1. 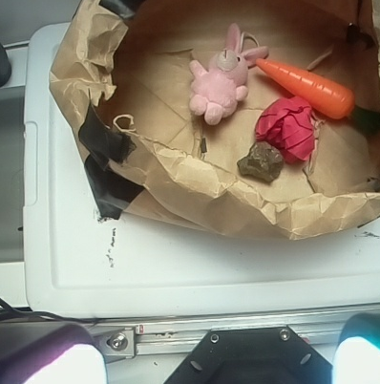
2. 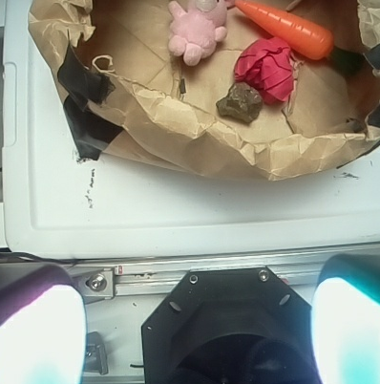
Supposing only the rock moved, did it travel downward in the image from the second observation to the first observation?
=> yes
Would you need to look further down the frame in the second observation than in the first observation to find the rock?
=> no
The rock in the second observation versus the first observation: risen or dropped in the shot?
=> risen
